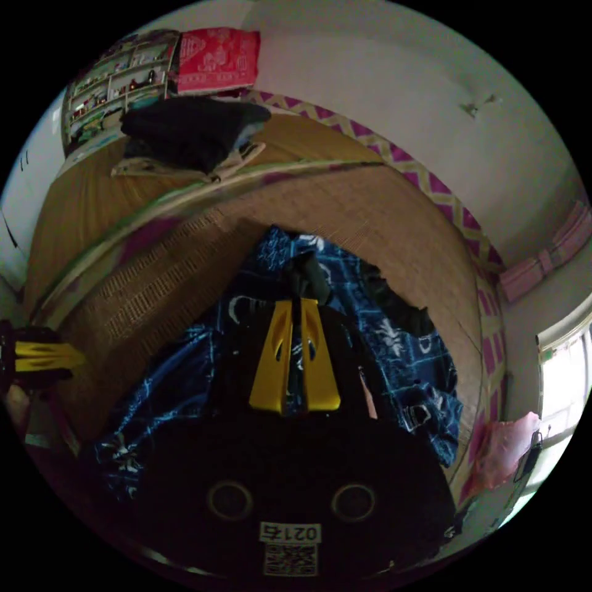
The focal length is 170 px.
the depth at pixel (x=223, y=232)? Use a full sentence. Looking through the camera, pixel (x=223, y=232) is about 35 cm away.
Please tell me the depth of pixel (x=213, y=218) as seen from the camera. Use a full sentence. In camera coordinates, pixel (x=213, y=218) has a depth of 36 cm.
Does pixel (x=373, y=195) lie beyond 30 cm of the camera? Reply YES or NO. YES.
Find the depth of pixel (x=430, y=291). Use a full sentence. The camera's distance to pixel (x=430, y=291) comes out to 50 cm.
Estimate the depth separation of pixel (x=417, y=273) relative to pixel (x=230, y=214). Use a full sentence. Along the optical axis, pixel (x=417, y=273) is offset behind pixel (x=230, y=214) by 14 cm.
